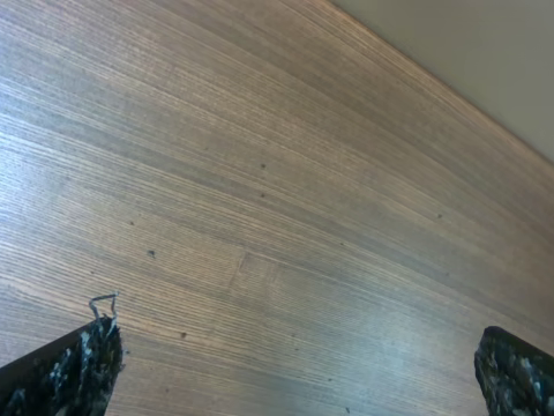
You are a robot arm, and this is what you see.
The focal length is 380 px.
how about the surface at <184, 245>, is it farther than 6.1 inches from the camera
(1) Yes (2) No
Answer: 1
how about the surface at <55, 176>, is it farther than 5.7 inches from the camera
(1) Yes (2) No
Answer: 1
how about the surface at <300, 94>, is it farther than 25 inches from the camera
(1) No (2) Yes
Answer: 1
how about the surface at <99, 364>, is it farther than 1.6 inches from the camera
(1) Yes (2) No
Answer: 1
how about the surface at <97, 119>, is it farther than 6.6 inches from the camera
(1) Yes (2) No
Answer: 1
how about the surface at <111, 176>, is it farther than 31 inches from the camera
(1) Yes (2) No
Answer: 2
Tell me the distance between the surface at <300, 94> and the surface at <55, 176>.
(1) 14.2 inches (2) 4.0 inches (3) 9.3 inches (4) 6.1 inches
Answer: 3
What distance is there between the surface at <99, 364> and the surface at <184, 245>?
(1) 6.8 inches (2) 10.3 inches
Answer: 2
